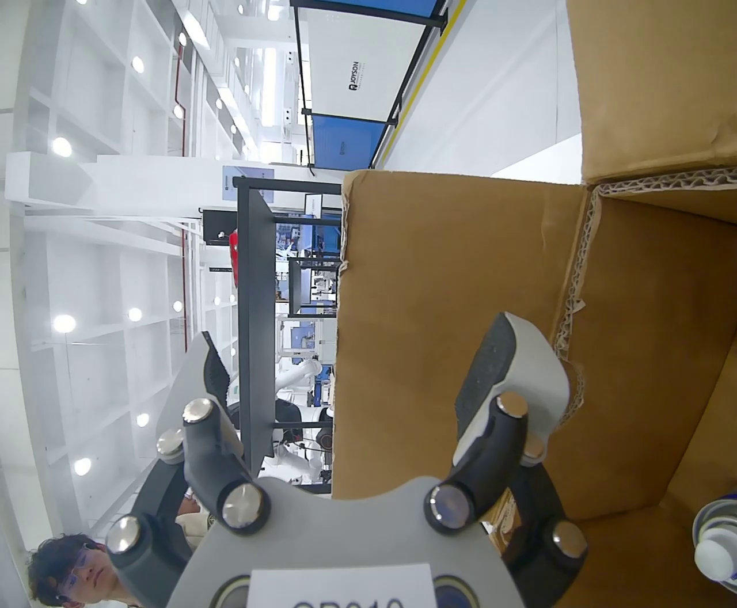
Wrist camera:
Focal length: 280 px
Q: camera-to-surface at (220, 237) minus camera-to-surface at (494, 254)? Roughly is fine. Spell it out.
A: Three thousand five hundred fifty-seven millimetres
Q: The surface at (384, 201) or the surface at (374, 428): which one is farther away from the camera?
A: The surface at (374, 428)
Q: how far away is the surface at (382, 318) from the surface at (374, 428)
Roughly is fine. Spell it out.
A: Sixty-eight millimetres
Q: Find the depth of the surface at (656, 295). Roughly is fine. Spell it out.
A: One hundred forty-three millimetres
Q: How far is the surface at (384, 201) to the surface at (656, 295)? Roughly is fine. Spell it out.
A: One hundred fifty-nine millimetres
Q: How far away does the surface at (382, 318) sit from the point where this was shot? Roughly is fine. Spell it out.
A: One hundred fifty millimetres
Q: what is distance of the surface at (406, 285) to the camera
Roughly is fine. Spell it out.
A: One hundred forty-five millimetres
